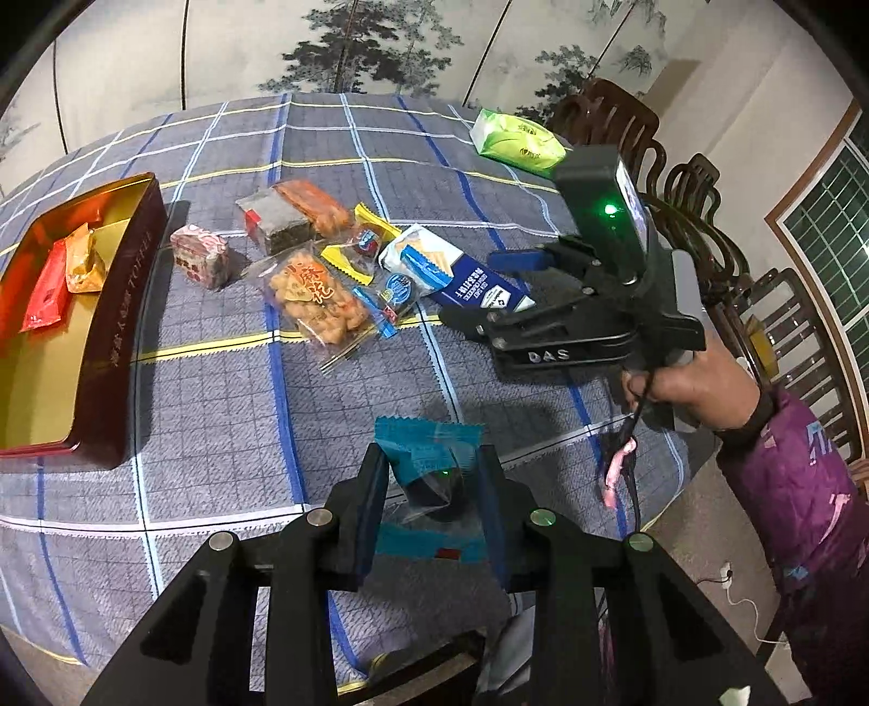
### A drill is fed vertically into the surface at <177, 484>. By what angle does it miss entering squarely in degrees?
0 degrees

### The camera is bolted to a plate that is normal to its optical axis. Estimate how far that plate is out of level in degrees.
35 degrees

